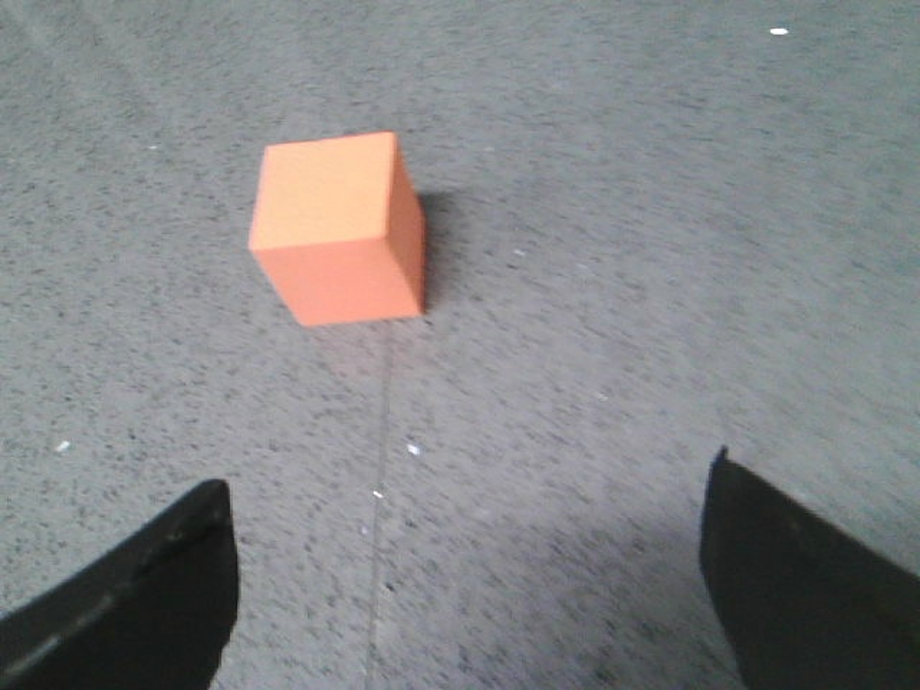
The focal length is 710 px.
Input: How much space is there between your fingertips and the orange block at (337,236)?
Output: 19.4 cm
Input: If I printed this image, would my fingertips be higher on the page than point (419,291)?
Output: no
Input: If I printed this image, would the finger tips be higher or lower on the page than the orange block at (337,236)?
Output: lower
